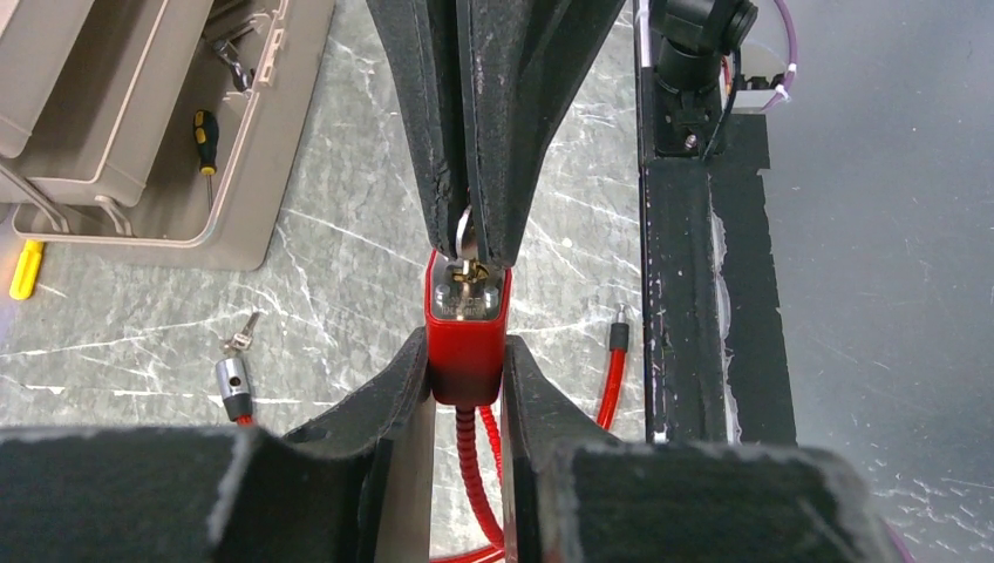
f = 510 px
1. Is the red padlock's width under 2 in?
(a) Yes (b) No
(a)
